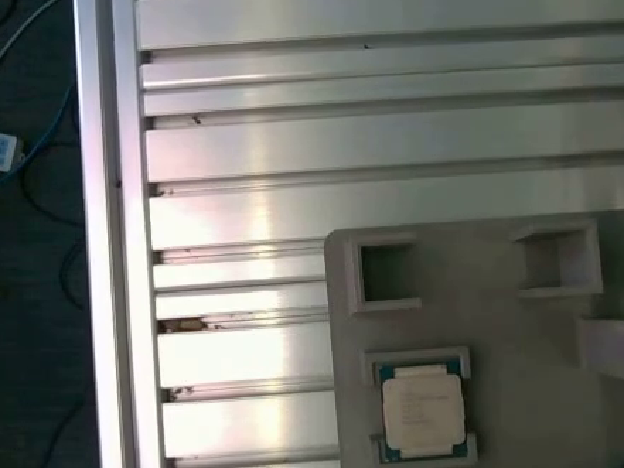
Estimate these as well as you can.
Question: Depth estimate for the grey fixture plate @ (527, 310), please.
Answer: about 30.9 centimeters

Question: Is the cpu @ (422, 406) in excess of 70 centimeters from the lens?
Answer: no

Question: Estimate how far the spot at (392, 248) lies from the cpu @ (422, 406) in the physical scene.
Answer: about 8.9 centimeters

